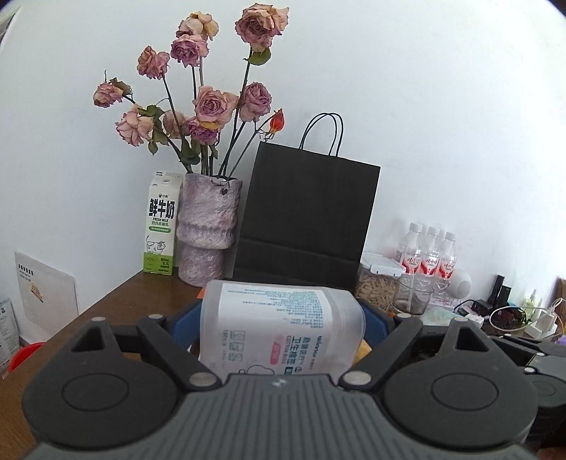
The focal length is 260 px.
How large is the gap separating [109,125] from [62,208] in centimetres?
32.2

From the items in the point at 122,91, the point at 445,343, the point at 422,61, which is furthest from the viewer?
the point at 422,61

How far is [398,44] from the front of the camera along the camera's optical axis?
1.760 ft

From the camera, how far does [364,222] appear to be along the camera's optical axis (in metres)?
0.51

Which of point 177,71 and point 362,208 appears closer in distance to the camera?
point 362,208

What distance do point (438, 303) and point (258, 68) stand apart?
28.70 inches

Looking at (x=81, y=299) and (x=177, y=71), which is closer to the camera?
(x=177, y=71)

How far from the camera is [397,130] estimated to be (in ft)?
1.93

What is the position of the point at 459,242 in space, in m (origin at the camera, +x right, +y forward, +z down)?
(0.517, 0.639, 0.015)

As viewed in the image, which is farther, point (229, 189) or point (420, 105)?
point (420, 105)

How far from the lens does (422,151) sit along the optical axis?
596 millimetres

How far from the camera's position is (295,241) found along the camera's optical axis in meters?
0.54

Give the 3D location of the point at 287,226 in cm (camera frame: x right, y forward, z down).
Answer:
(1.3, 53.1, -2.2)

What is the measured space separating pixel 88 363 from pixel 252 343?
72 mm

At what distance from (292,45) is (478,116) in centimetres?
58.1

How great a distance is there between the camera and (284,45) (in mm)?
550

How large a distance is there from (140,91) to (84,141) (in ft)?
0.79

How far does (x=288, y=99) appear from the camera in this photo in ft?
1.91

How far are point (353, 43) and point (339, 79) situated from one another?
128mm

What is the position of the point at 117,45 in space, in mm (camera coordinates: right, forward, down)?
(-511, 542, -600)

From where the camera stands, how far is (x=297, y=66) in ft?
1.84

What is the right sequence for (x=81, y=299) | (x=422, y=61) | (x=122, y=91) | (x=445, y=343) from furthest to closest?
(x=81, y=299) > (x=422, y=61) > (x=122, y=91) > (x=445, y=343)

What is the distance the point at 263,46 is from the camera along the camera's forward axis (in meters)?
0.33
